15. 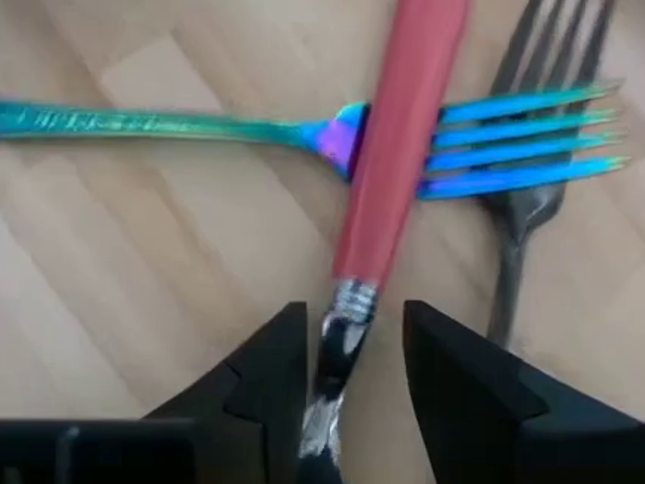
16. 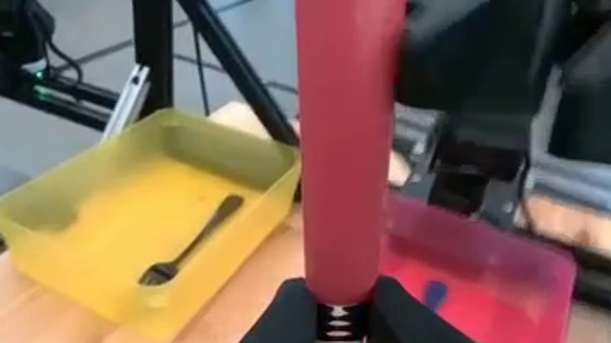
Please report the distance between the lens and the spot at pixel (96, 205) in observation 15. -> 11.5 cm
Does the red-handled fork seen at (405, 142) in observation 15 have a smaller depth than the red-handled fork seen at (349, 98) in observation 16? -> no
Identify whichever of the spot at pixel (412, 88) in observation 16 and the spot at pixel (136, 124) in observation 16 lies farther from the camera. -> the spot at pixel (136, 124) in observation 16
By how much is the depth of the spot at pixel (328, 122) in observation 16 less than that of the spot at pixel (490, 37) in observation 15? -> 4.5 cm
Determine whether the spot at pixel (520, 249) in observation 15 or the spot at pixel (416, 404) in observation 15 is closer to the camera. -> the spot at pixel (416, 404) in observation 15
